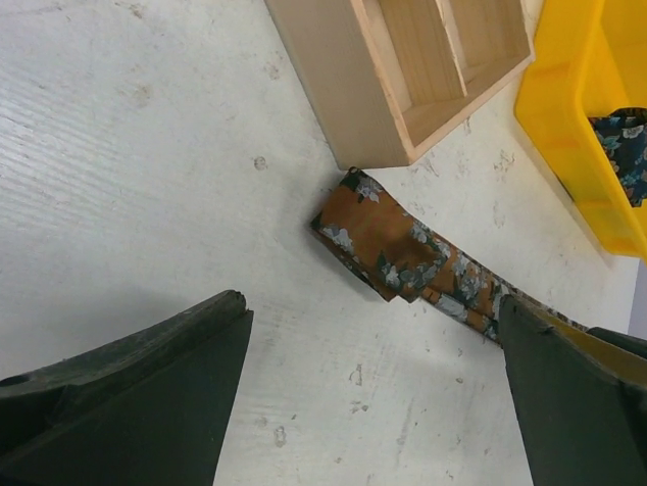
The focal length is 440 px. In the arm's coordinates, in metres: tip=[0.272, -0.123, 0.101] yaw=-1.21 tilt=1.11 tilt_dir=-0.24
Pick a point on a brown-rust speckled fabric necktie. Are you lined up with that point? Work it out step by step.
Brown-rust speckled fabric necktie: pixel (399, 255)
Spot straight below the gripper: (231, 278)
Error right in the image ≈ 0.078 m
Error up in the image ≈ 0.009 m
Image right, in the arm's axes = (cos(yaw), sin(yaw)) = (cos(-1.21), sin(-1.21)) = (0.353, -0.936)
Image up, in the arm's axes = (-sin(yaw), cos(yaw)) = (0.936, 0.353)
Move = error right × image right + error up × image up = 0.078 × (0.353, -0.936) + 0.009 × (0.936, 0.353) = (0.036, -0.070) m
Goal = tip + move = (0.272, -0.123) + (0.036, -0.070) = (0.308, -0.193) m
Length of the move = √(0.036² + (-0.070)²) = 0.079 m
Lined up (within 0.02 m)? 0.079 ≥ 0.02, so no
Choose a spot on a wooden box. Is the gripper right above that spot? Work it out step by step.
Wooden box: pixel (402, 61)
Spot straight below the gripper: (231, 278)
Error right in the image ≈ 0.112 m
Error up in the image ≈ 0.129 m
Image right, in the arm's axes = (cos(yaw), sin(yaw)) = (cos(-1.21), sin(-1.21)) = (0.353, -0.936)
Image up, in the arm's axes = (-sin(yaw), cos(yaw)) = (0.936, 0.353)
Move = error right × image right + error up × image up = 0.112 × (0.353, -0.936) + 0.129 × (0.936, 0.353) = (0.160, -0.059) m
Goal = tip + move = (0.272, -0.123) + (0.160, -0.059) = (0.432, -0.182) m
Length of the move = √(0.160² + (-0.059)²) = 0.171 m
Lined up (within 0.02 m)? 0.171 ≥ 0.02, so no
